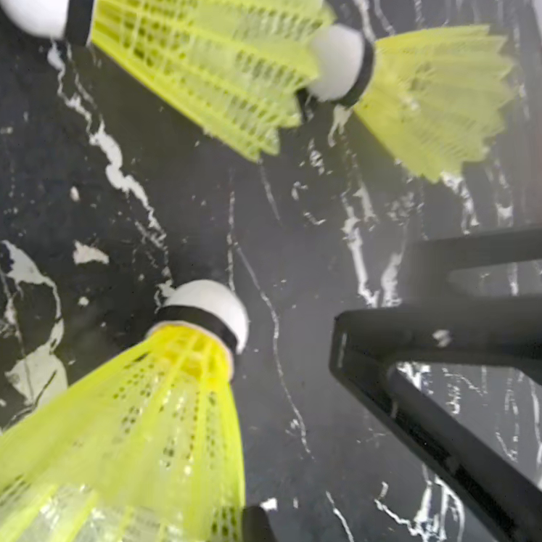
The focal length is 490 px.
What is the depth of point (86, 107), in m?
0.140
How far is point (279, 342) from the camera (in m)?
0.190
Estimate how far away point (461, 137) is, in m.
0.190
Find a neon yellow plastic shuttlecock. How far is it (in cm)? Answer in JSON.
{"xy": [197, 0], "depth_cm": 11.9}
